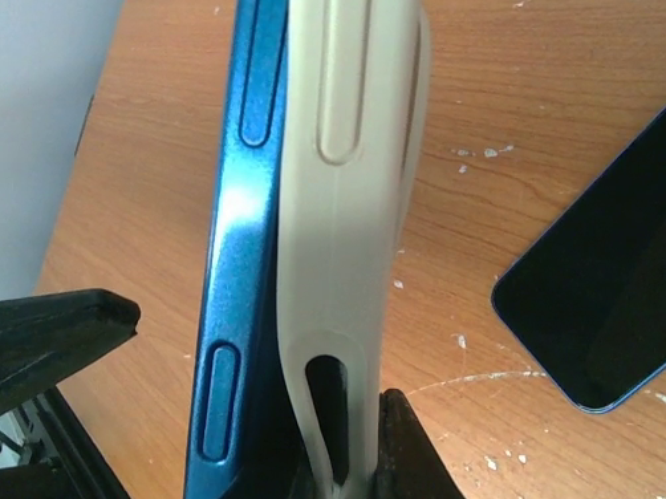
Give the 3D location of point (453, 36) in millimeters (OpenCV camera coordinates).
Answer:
(68, -120, 287)

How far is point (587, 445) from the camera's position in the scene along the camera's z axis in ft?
0.699

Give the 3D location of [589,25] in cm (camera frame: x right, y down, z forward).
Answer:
(12.0, -10.5, 23.7)

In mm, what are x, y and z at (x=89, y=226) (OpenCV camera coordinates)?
(-268, -26, 572)

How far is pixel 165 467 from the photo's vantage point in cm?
40.8

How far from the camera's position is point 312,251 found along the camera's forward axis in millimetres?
52

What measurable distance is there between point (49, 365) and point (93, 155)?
1.819 feet

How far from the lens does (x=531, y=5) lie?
25.8 cm

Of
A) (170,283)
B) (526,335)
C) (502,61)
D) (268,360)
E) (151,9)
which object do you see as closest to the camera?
(268,360)

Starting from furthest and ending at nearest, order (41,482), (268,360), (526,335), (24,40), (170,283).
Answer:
(24,40), (41,482), (170,283), (526,335), (268,360)

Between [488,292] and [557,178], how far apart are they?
0.062 metres

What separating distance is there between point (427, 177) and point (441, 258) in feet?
0.152

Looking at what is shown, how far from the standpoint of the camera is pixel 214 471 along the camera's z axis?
6.9cm

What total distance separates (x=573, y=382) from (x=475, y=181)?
10.7cm

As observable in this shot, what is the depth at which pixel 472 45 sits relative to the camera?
0.911ft

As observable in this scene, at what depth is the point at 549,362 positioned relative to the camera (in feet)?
0.725

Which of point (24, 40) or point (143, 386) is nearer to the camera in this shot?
point (143, 386)

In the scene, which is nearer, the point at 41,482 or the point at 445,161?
the point at 445,161

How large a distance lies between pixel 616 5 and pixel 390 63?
0.791ft

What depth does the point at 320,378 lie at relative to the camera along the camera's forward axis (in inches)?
2.36

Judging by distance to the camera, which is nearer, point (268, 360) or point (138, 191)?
point (268, 360)

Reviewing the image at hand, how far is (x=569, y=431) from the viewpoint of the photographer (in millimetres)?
218

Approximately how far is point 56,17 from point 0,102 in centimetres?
12.6
